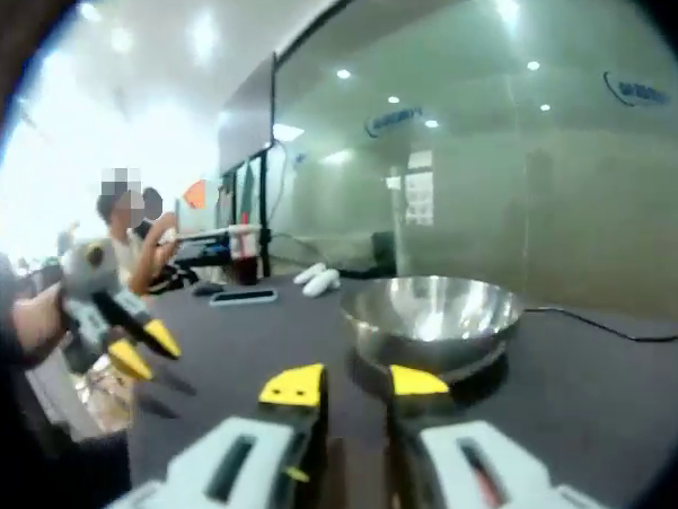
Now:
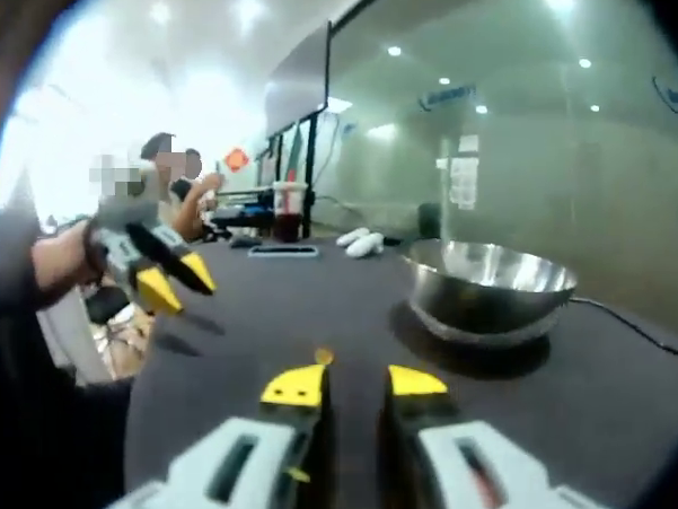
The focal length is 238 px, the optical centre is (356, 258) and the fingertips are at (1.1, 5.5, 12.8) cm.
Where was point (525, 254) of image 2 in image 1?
[472, 281]
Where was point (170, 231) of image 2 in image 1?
[131, 297]
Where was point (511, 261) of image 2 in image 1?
[458, 291]
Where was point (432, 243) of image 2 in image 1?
[376, 285]
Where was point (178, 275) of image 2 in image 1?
[145, 341]
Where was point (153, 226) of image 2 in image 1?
[116, 292]
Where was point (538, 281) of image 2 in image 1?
[485, 311]
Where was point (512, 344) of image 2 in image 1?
[465, 377]
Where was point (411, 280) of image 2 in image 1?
[354, 332]
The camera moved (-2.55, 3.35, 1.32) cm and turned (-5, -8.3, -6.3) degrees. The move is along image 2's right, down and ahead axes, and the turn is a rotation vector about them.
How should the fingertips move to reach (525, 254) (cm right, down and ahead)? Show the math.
Match in image 1: (472, 281)
Lens distortion: too large to triangulate
Estimated depth ~ 25.7 cm
Right of the camera ~ 22.3 cm
Down from the camera ~ -0.5 cm
From the fingertips = (right, down, depth) - fingertips = (22.3, -0.5, 25.7) - (1.1, 5.5, 12.8) = (21.2, -6.0, 12.9) cm
Between the fingers? no
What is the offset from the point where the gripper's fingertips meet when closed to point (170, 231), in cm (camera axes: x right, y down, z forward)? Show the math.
Match in image 1: (131, 297)
Lens distortion: too large to triangulate
Estimated depth ~ 20.2 cm
Right of the camera ~ -20.5 cm
Down from the camera ~ -2.9 cm
From the fingertips = (right, down, depth) - fingertips = (-20.5, -2.9, 20.2) - (1.1, 5.5, 12.8) = (-21.6, -8.4, 7.4) cm
Between the fingers? no
